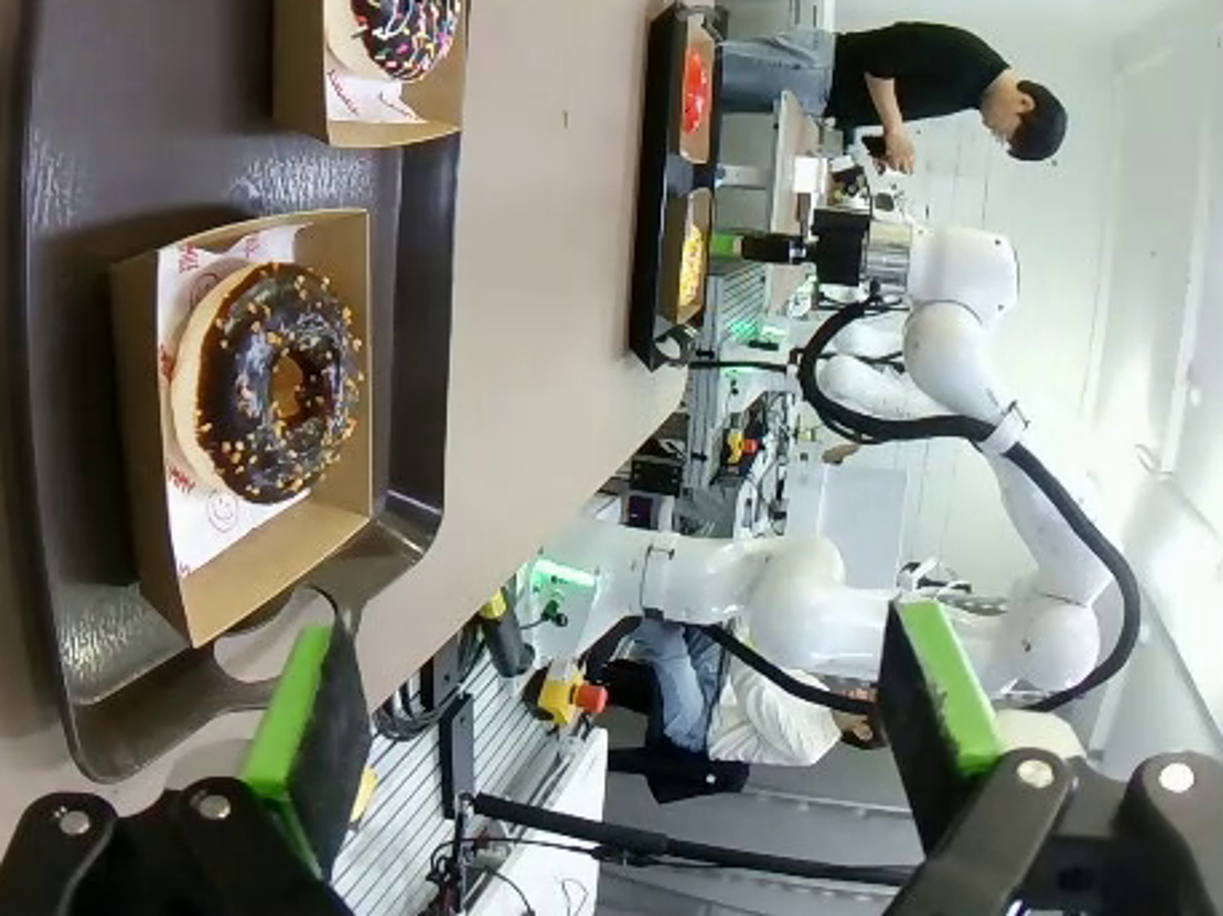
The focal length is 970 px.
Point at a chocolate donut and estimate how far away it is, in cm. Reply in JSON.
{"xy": [268, 365], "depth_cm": 33.9}
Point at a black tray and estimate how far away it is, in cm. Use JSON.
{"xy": [148, 143], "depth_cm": 31.1}
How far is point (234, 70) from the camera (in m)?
0.35
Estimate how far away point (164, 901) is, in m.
0.08
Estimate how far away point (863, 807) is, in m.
3.82
